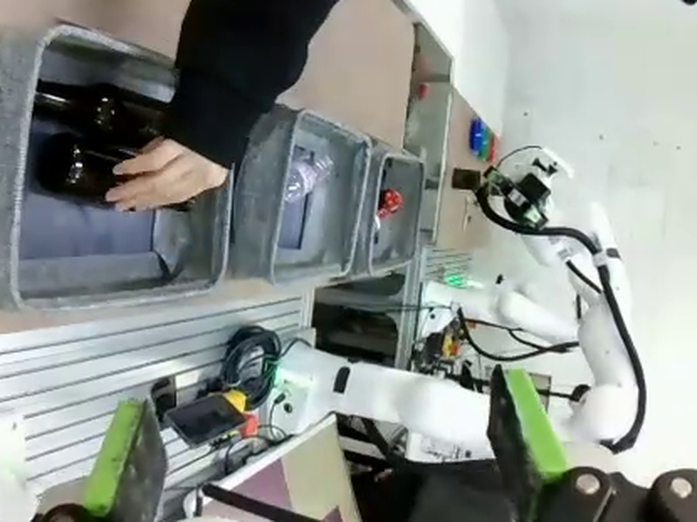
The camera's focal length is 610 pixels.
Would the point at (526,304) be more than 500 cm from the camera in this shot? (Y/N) N
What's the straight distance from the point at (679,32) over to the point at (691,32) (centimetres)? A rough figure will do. Approximately 9 cm.
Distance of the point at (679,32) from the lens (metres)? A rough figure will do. About 3.45 m from the camera.
